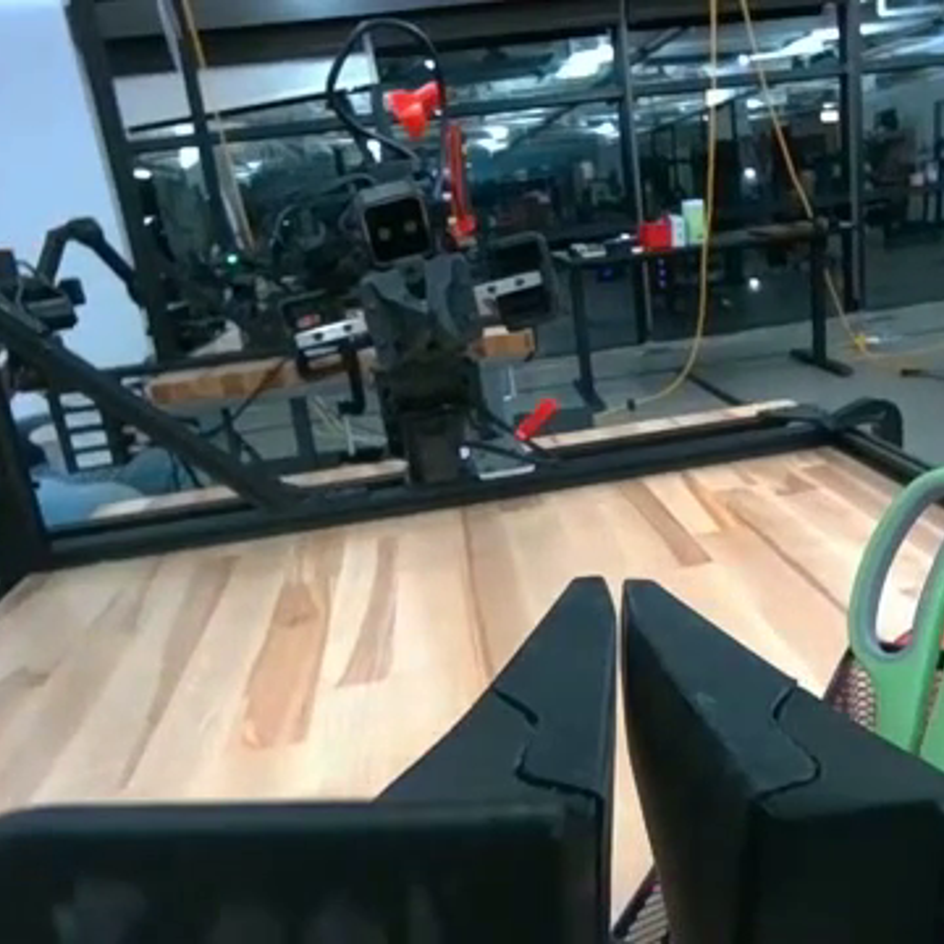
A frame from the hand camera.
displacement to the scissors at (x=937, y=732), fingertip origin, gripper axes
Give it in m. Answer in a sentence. Using the gripper's own axes, the move from the fingertips to the scissors at (x=937, y=732) is 0.102m right, 0.104m down and 0.110m forward.
